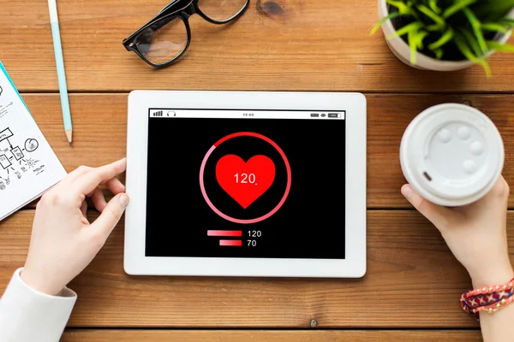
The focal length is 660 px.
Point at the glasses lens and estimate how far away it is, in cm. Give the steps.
Pixel: (163, 40)
Endpoints: (141, 53), (185, 27)
Size in the image = sqrt((185 - 141)**2 + (53 - 27)**2) = 51 px
True size ~ 5.1 cm
Depth = focal length * true size / size in the image = 660 * 5.1 / 51 = 66.0 cm
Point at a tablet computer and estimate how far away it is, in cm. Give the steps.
Pixel: (246, 185)
Endpoints: (126, 183), (364, 185)
Size in the image = sqrt((364 - 126)**2 + (185 - 183)**2) = 238 px
True size ~ 23.5 cm
Depth = focal length * true size / size in the image = 660 * 23.5 / 238 = 65.2 cm
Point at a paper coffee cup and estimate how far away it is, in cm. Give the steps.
Pixel: (451, 155)
Endpoints: (403, 138), (501, 171)
Size in the image = sqrt((501 - 403)**2 + (171 - 138)**2) = 103 px
True size ~ 9.4 cm
Depth = focal length * true size / size in the image = 660 * 9.4 / 103 = 60.2 cm
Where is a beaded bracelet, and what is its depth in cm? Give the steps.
Pixel: (487, 298)
Endpoints: (462, 306), (513, 291)
Size in the image = sqrt((513 - 462)**2 + (306 - 291)**2) = 53 px
True size ~ 5.1 cm
Depth = focal length * true size / size in the image = 660 * 5.1 / 53 = 63.5 cm
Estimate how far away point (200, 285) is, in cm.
66.2
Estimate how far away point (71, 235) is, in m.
0.624
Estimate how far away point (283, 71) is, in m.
0.668
